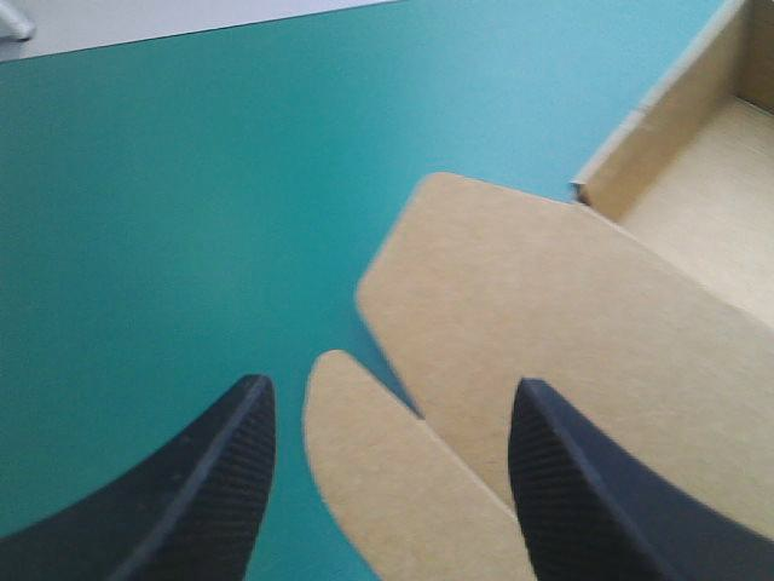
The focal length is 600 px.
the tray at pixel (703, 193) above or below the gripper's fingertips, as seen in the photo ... above
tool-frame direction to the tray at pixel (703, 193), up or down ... down
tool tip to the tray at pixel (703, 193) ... 0.386 meters
